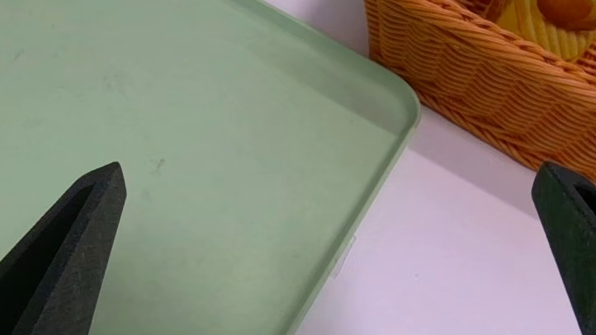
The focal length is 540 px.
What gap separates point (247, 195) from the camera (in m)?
0.291

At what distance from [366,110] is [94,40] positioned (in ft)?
0.588

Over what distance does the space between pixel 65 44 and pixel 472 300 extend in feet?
0.926

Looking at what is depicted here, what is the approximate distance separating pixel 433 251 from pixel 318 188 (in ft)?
0.242

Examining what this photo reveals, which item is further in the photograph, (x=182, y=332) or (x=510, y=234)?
(x=510, y=234)

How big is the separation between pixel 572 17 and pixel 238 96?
8.00 inches

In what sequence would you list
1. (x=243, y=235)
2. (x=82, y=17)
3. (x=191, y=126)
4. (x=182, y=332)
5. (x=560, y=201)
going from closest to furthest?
(x=560, y=201) → (x=182, y=332) → (x=243, y=235) → (x=191, y=126) → (x=82, y=17)

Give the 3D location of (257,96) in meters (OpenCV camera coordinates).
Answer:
(-0.026, -0.045, 0.341)

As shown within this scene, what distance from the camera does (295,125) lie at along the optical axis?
0.333 m

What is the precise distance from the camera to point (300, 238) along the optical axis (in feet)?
0.927

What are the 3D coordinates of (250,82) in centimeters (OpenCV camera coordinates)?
(-3.1, -5.4, 34.7)

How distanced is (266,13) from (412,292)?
0.725 feet

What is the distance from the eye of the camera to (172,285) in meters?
0.249

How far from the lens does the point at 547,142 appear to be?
33.9 cm

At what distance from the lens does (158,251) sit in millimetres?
258

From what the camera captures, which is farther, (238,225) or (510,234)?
(510,234)

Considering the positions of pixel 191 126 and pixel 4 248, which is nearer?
pixel 4 248

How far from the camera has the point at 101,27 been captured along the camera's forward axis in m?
0.347

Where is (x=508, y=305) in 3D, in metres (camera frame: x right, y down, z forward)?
(0.115, 0.076, 0.290)

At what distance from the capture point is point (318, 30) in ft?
1.329

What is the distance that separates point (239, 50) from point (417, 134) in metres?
0.131

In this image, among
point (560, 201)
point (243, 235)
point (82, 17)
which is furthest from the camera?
point (82, 17)

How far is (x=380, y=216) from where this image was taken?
12.09 inches
